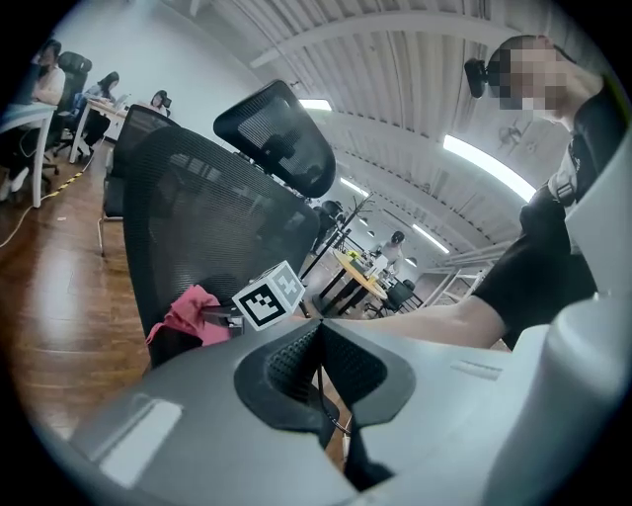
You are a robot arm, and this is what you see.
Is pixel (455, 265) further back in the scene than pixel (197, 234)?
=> Yes.
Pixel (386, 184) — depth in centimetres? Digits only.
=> 326.0
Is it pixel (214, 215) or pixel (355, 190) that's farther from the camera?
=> pixel (355, 190)
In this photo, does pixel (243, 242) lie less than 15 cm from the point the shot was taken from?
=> No.
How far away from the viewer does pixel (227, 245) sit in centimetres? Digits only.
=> 27.7
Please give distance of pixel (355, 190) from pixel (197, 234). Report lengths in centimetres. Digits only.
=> 450.2
